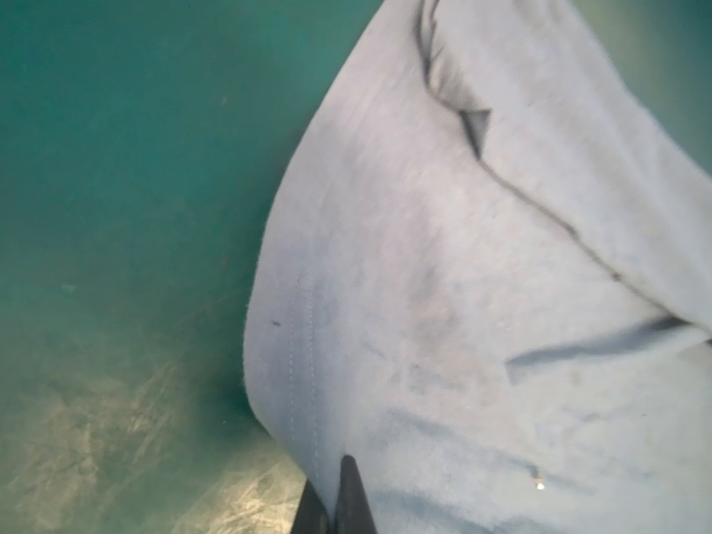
Distance from camera to the grey shirt near column 465, row 279 minus distance to the spot at column 152, row 297: what is it?
(A) 5.9 centimeters
(B) 10.1 centimeters
A
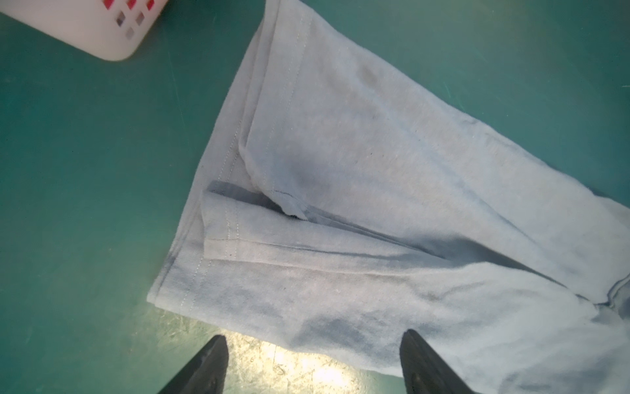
Distance from camera to the spot at column 430, row 217 minus distance to the hem near column 219, row 152: what is it?
(A) 3.0 centimeters
(B) 0.4 centimeters
(C) 1.5 centimeters
(D) 0.8 centimeters
A
